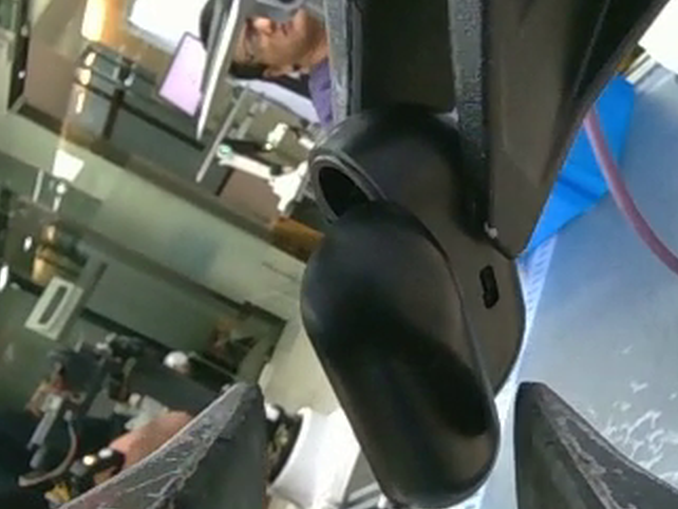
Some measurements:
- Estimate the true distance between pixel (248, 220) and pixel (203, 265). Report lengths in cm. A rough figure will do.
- about 38 centimeters
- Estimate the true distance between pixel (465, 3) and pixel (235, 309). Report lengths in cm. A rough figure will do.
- about 554 centimeters
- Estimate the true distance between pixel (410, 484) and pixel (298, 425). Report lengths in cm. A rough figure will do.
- about 95 centimeters
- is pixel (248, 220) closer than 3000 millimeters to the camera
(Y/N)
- N
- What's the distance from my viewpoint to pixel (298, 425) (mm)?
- about 1084 millimeters
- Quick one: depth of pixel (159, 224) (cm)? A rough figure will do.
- about 557 centimeters
